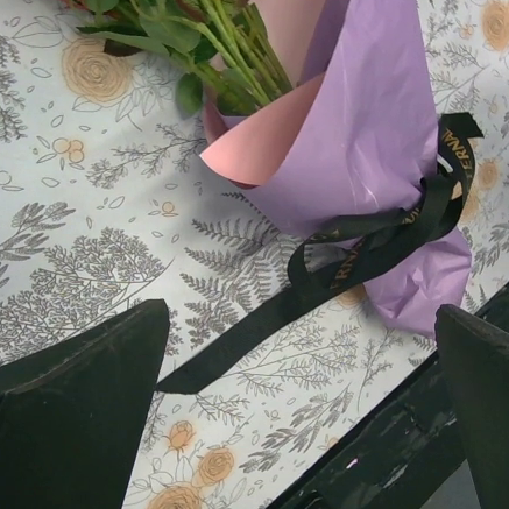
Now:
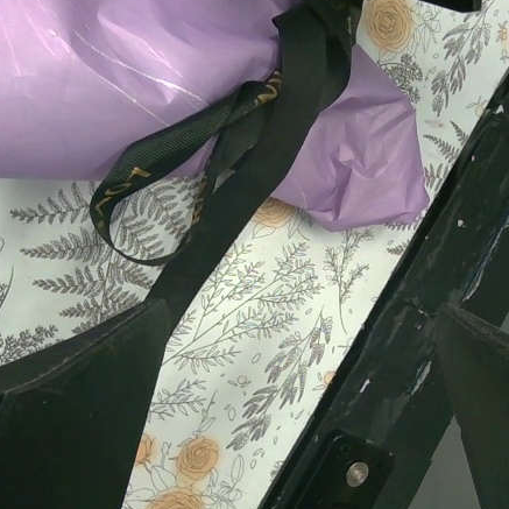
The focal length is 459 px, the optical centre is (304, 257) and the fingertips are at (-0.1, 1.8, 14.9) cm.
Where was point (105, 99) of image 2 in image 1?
[343, 186]
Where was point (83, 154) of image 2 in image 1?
[311, 210]
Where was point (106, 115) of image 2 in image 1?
[337, 195]
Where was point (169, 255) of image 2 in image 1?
[270, 295]
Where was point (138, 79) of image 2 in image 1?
[359, 183]
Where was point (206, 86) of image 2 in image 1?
[383, 201]
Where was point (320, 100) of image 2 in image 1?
[430, 235]
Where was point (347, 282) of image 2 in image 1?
[373, 371]
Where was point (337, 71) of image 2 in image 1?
[447, 222]
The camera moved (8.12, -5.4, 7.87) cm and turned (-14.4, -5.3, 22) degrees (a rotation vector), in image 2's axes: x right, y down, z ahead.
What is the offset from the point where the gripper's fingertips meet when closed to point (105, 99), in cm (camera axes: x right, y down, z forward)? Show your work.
Same point in image 1: (343, 186)
Lens distortion: small
Without the rotation = (343, 186) rotated by (14.4, 5.3, -22) degrees = (335, 43)
Disparity in x = 335 - 105 = 230 px
Pixels from centre = 335 - 304 = 31 px
Depth = (focal length · move right - pixels from centre · move ahead) / disparity = (459 · 8.12 - 31 · 7.87) / 230 = (3727.08 - 243.97) / 230 = 3483.11 / 230 = 15.1 cm
Right of the camera = (x - centre x) · depth / focal length = (105 - 304) · 15.1 / 459 = -6.5 cm
Down from the camera = (y - centre y) · depth / focal length = (99 - 257) · 15.1 / 459 = -5.2 cm
Offset = (right, down, depth) - fingertips = (-6.5, -5.2, 15.1) - (-0.1, 1.8, 14.9) = (-6.4, -7.0, 0.2) cm
Between the fingers? no
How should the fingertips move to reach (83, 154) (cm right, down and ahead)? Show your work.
Same point in image 1: (311, 210)
Lens distortion: small
Without the rotation = (311, 210) rotated by (14.4, 5.3, -22) degrees = (312, 83)
Disparity in x = 312 - 83 = 229 px
Pixels from centre = 312 - 304 = 8 px
Depth = (focal length · move right - pixels from centre · move ahead) / disparity = (459 · 8.12 - 8 · 7.87) / 229 = (3727.08 - 62.96) / 229 = 3664.12 / 229 = 16.0 cm
Right of the camera = (x - centre x) · depth / focal length = (83 - 304) · 16.0 / 459 = -7.7 cm
Down from the camera = (y - centre y) · depth / focal length = (154 - 257) · 16.0 / 459 = -3.6 cm
Offset = (right, down, depth) - fingertips = (-7.7, -3.6, 16.0) - (-0.1, 1.8, 14.9) = (-7.6, -5.4, 1.1) cm
Between the fingers? no
